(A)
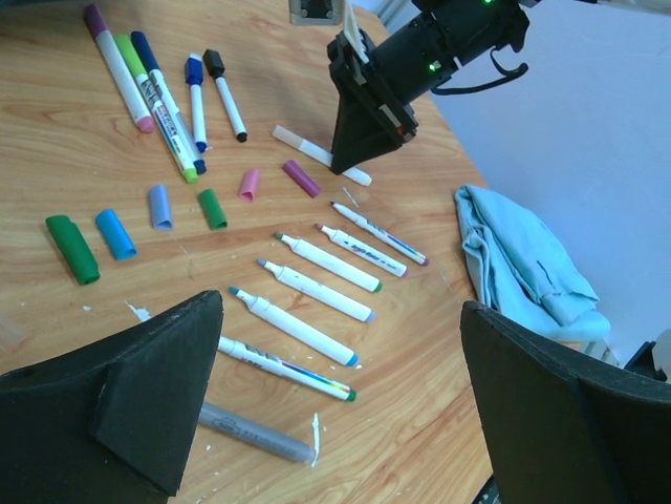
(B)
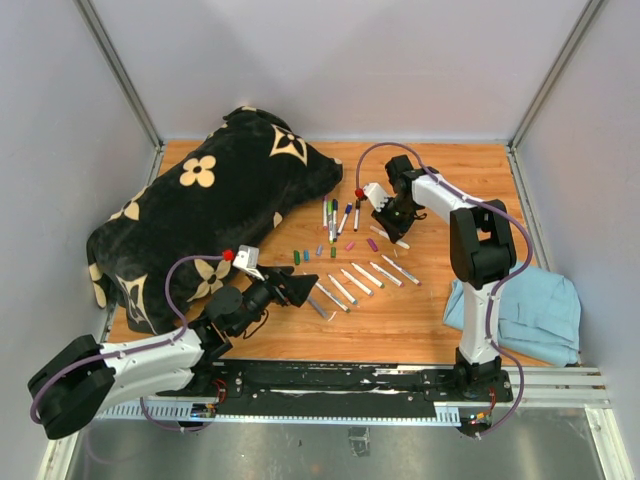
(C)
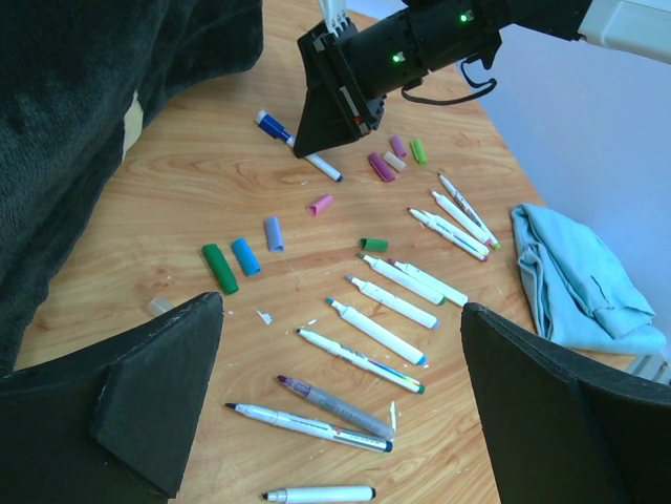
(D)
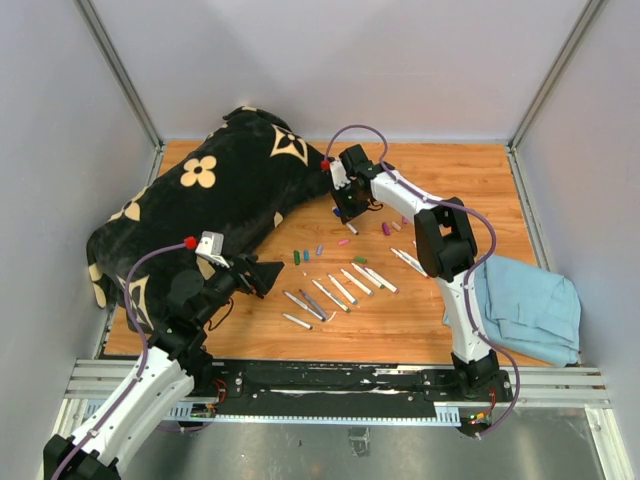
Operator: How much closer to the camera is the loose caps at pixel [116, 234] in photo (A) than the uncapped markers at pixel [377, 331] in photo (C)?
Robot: 12.1 centimetres
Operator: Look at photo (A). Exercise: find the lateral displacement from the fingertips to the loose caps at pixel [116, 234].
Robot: left 13.8 centimetres
